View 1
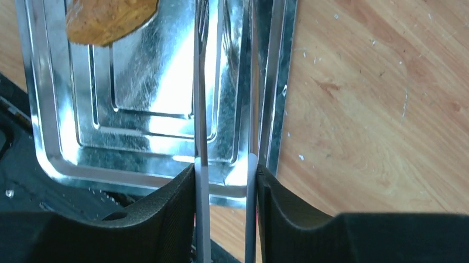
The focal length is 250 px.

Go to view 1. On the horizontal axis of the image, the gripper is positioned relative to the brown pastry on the right.
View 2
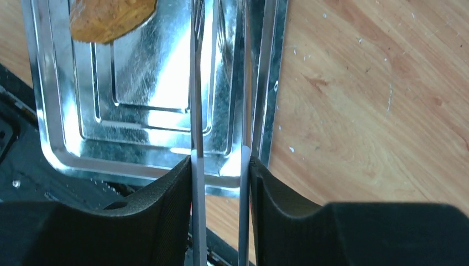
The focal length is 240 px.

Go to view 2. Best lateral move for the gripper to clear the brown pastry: right.
